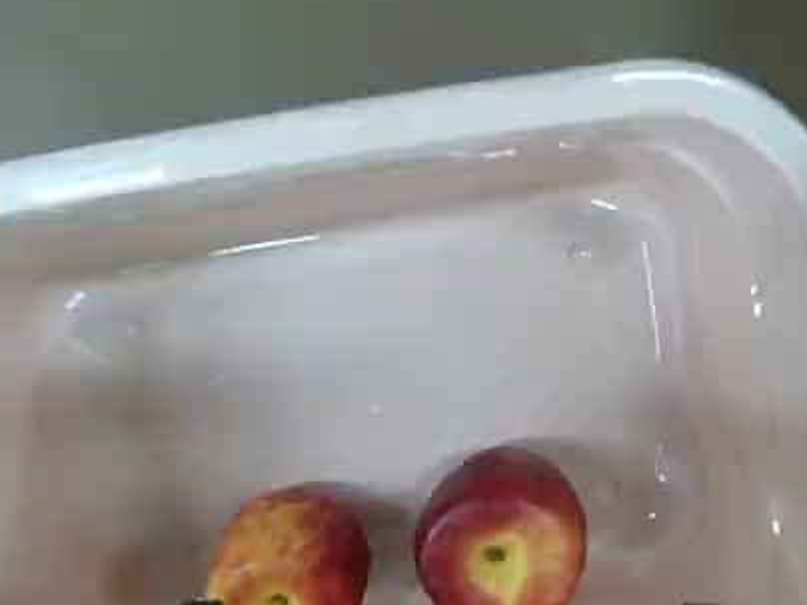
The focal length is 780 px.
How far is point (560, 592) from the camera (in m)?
0.31
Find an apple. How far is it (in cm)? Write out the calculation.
Position in the image: (502, 532)
Opposite edges: (426, 505), (576, 580)
Span in pixels = sqrt((576 - 426)^2 + (580 - 505)^2) = 168 px
Real span: about 6.8 cm
Depth = focal length * real span / span in pixels = 780 * 6.8 / 168 = 31.6 cm
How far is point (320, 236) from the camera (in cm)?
34.4
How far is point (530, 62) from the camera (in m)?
0.33
